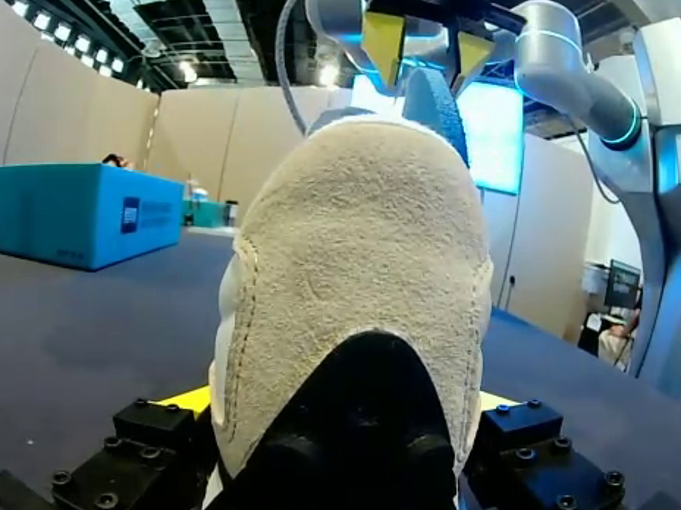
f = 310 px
The spot at x=549, y=202 is farther from the camera than the spot at x=492, y=346 by 1.83 m.
Between the spot at x=374, y=265 and the spot at x=532, y=315, the more distant from the lens is the spot at x=532, y=315.
Measured from the camera, the spot at x=532, y=307 is 2.24 m away.
distance from the spot at x=532, y=315 to the spot at x=374, y=265 is roughly 2.76 m
From the lens, the spot at x=269, y=242 is about 0.08 m away.
A straight line from the spot at x=492, y=346 to the spot at x=532, y=307 would be 2.44 m long.
Relative to the camera, the spot at x=603, y=296 sits at a depth of 2.03 m.
